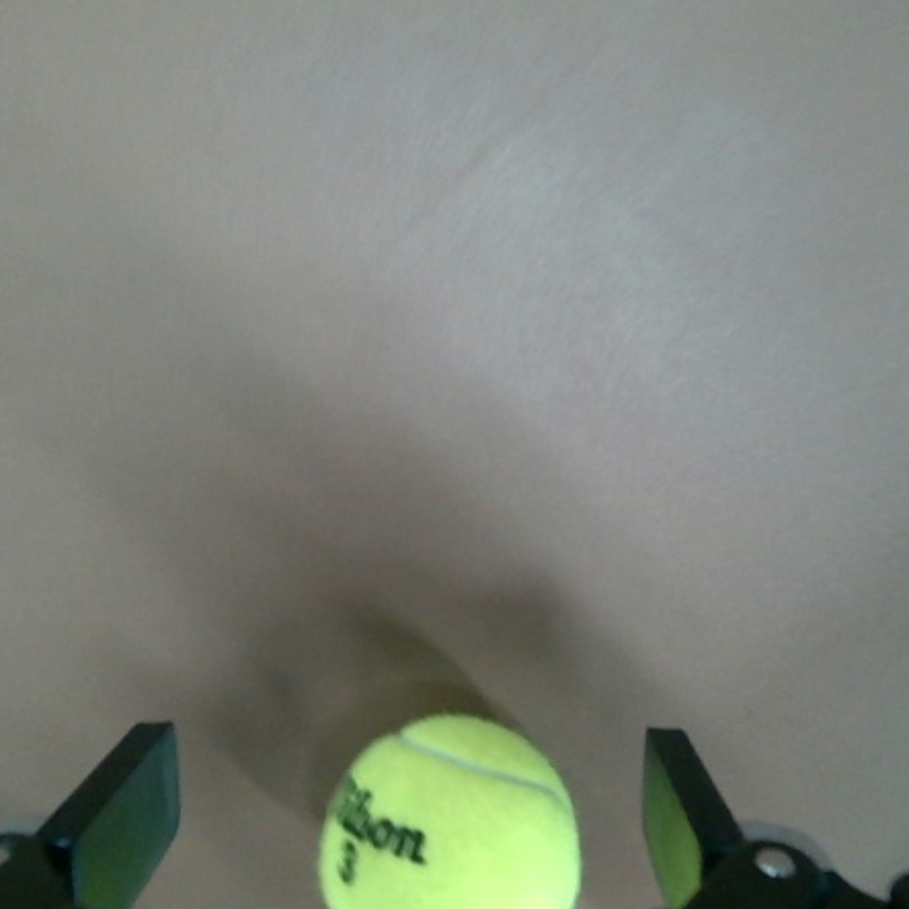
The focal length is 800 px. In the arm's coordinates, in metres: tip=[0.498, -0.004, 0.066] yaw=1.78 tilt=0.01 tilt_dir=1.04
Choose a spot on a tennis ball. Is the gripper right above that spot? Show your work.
Tennis ball: pixel (450, 827)
Spot straight below the gripper: (429, 634)
Gap right in the picture ≈ 0.006 m
Gap up in the picture ≈ -0.020 m
Picture right, in the arm's axes = (cos(yaw), sin(yaw)) = (cos(1.78), sin(1.78)) = (-0.208, 0.978)
Picture up, in the arm's axes = (-sin(yaw), cos(yaw)) = (-0.978, -0.208)
Move = gap right × picture right + gap up × picture up = 0.006 × (-0.208, 0.978) + (-0.020) × (-0.978, -0.208) = (0.018, 0.010) m
Goal = tip + move = (0.498, -0.004) + (0.018, 0.010) = (0.516, 0.006) m
Distance to move = √(0.018² + 0.010²) = 0.021 m
Lined up (within 0.02 m)? 0.021 ≥ 0.02, so no
